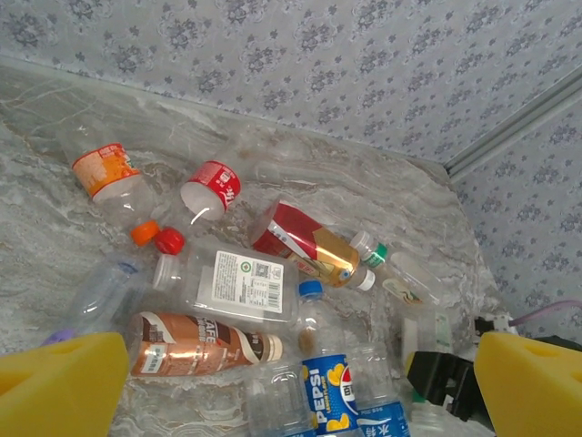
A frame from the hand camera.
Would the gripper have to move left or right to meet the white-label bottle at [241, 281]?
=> left
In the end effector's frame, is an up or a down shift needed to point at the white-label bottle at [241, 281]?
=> down
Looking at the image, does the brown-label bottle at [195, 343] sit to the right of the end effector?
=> no
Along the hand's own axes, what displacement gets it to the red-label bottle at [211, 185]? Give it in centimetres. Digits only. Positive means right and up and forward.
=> (-10.6, -7.7, 33.5)
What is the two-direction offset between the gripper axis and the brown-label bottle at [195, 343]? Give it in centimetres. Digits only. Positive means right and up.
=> (-9.8, -18.0)
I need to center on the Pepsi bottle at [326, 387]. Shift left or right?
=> right
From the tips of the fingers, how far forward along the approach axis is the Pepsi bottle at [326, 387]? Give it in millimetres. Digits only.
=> 203
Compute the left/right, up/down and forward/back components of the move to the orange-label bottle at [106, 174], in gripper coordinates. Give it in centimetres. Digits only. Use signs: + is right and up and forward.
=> (-20.8, -4.9, 29.4)
